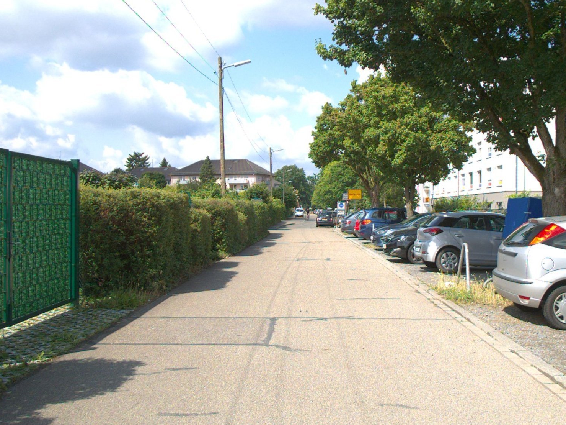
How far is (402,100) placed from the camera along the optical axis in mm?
24082

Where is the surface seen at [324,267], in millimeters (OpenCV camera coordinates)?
(1099, 1393, 16378)

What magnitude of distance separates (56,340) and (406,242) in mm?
12023

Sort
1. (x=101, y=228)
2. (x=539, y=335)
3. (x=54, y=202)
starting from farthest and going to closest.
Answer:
1. (x=101, y=228)
2. (x=54, y=202)
3. (x=539, y=335)

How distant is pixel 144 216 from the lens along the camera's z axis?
1075 centimetres

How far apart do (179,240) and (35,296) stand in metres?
4.27

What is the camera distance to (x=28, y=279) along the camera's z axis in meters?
8.07

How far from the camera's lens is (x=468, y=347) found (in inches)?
272

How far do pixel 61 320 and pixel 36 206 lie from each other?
5.01 feet

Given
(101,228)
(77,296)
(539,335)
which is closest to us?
(539,335)

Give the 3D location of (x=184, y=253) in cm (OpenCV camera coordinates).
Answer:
(-204, 81, 1301)

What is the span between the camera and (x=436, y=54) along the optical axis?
11.3 m

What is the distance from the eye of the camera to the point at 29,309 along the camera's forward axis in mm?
8115

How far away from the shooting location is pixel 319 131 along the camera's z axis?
41390 mm

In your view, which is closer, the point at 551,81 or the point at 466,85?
the point at 551,81

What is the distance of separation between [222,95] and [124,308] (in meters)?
17.7

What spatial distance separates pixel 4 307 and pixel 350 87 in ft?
111

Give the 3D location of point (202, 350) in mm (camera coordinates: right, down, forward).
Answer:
(-869, 1431, 6807)

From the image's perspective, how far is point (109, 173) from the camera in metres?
49.2

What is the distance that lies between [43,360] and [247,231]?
18.7 meters

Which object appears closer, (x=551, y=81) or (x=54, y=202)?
(x=54, y=202)

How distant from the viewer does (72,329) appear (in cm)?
787
